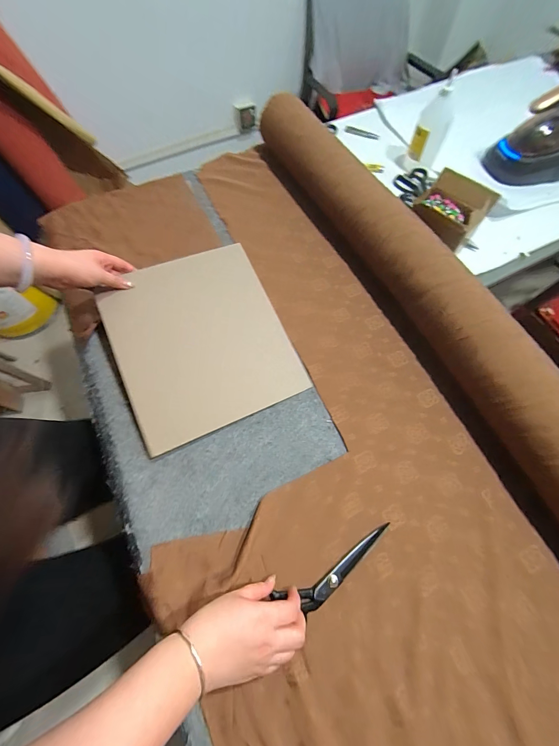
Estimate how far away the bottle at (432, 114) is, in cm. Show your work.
Opposite edges: (455, 69), (411, 169)
Actual span ~ 26.7 cm
Span in pixels = sqrt((455 - 411)**2 + (169 - 69)**2) = 109 px
Focal length ~ 300 px
Distance = focal length * actual span / span in pixels = 300 * 26.7 / 109 = 73.5 cm
